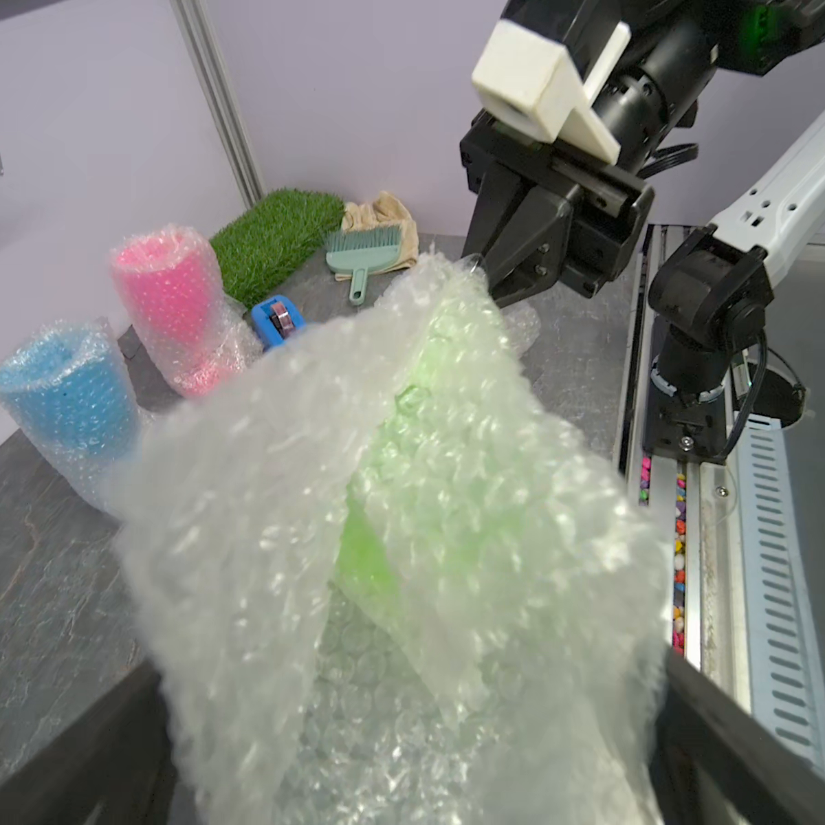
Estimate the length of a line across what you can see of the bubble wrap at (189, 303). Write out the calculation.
Physical size ≈ 10.1 cm
Edge pixels: (136, 331), (222, 287)
Apparent size = √((222 − 136)² + (331 − 287)²) = 97 px
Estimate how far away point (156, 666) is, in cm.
7.7
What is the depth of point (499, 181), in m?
0.23
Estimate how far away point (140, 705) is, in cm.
7.8
